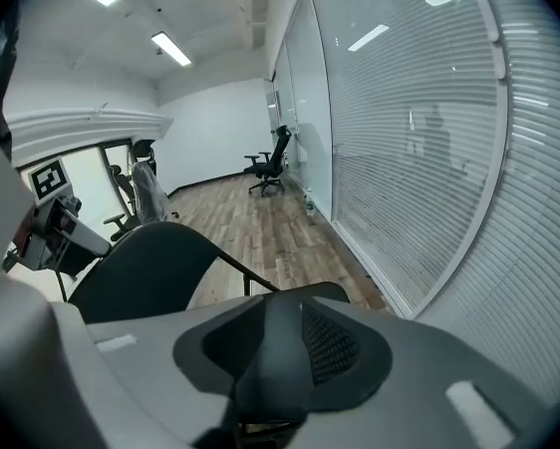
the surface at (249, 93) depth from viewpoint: 309 cm
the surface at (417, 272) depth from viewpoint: 56 cm
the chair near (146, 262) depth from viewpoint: 24 cm
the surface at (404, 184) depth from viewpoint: 57 cm
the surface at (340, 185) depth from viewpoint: 121 cm
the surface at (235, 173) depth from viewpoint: 415 cm
